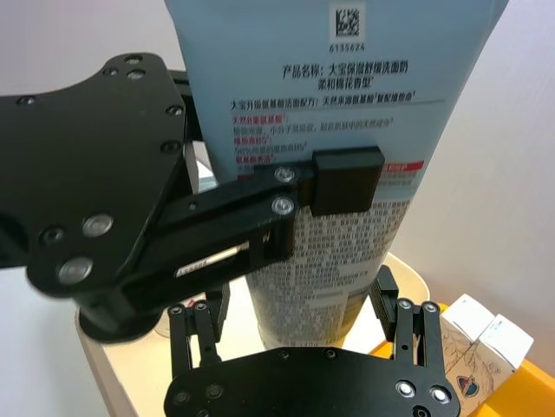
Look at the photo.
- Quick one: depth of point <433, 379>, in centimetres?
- 11.1 centimetres
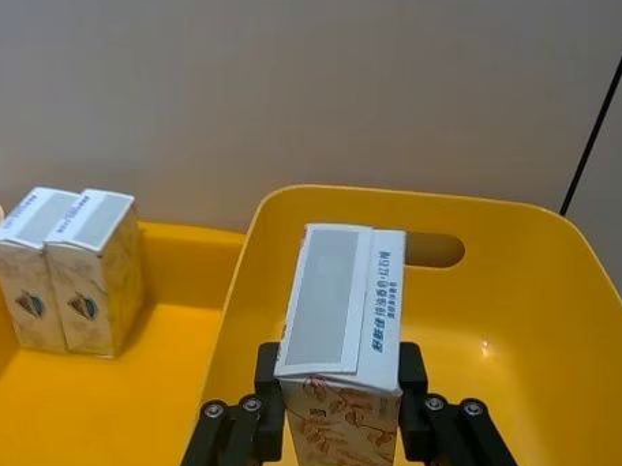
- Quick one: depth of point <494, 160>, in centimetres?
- 34.1 centimetres
